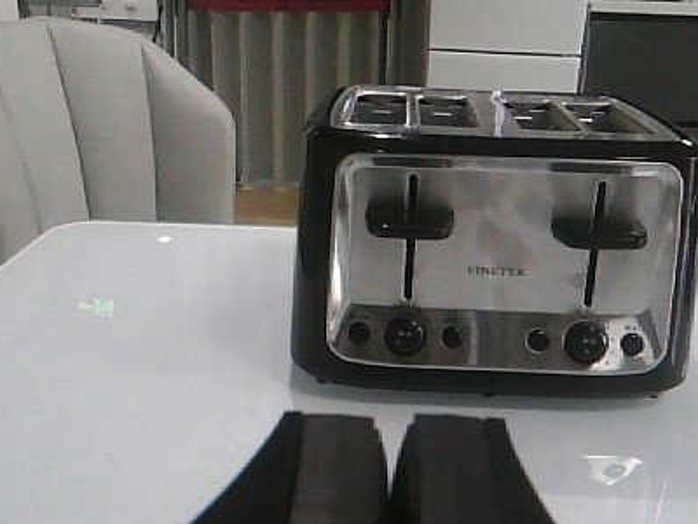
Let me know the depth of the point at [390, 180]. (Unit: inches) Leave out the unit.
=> 20.5
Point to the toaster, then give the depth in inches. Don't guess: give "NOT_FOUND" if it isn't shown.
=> [498, 261], 21.0 inches
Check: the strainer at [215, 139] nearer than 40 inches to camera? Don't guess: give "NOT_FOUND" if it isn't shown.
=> NOT_FOUND
